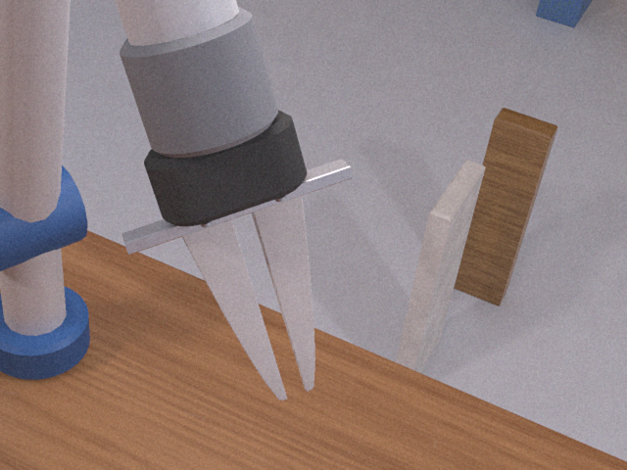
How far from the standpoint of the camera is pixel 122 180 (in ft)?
7.352

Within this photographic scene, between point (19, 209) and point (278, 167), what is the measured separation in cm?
31.5

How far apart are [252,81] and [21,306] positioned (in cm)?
40.8

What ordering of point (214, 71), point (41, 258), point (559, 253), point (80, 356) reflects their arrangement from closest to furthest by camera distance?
point (214, 71), point (41, 258), point (80, 356), point (559, 253)

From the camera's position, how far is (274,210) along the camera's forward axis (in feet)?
1.479

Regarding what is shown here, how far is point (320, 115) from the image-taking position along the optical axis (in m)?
2.517

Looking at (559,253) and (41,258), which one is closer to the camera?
(41,258)

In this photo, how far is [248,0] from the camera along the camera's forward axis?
2.929 metres

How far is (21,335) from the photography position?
771 millimetres

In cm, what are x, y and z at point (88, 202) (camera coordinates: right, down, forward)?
(-48.1, -7.0, 217.3)

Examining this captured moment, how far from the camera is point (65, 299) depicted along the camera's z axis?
0.804 m

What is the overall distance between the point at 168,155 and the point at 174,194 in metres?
0.017

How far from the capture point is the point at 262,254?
82.80 inches

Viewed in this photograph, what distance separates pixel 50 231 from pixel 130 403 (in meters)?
0.154

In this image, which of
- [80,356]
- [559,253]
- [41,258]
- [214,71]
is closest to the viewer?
[214,71]

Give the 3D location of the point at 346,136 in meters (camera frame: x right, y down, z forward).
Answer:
(0.079, -0.238, 2.458)

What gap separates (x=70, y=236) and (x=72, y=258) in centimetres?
17.4

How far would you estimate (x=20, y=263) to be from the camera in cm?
72.1

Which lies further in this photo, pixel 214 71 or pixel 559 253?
pixel 559 253

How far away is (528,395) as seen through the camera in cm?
188.1

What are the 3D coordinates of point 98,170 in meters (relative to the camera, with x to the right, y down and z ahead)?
(-0.478, -0.143, 2.258)

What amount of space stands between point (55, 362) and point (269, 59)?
6.569 feet
